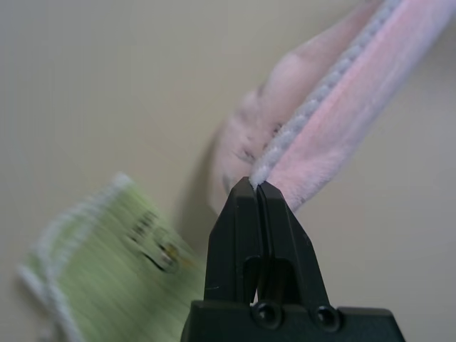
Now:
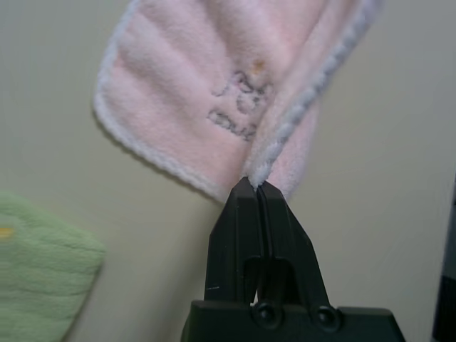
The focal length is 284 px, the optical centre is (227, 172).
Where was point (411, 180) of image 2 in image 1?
out of view
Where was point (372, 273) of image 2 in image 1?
out of view
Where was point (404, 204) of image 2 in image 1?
out of view
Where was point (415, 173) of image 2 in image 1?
out of view
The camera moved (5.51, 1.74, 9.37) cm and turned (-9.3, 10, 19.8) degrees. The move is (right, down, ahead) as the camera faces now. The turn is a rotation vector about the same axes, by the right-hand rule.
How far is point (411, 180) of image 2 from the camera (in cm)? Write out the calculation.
In image 1: out of view, so can't triangulate
Estimated depth: about 20.0 cm
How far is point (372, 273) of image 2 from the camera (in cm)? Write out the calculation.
In image 1: out of view, so can't triangulate
Estimated depth: about 19.1 cm
